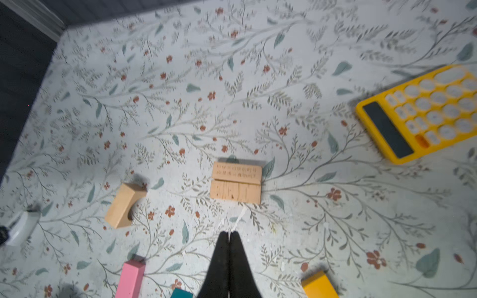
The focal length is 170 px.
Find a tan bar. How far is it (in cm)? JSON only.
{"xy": [226, 172], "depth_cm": 25.1}
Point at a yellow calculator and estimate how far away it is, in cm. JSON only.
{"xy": [421, 116], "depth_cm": 20.8}
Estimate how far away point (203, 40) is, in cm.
35.2
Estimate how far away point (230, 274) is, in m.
0.066
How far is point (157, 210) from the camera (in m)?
0.278
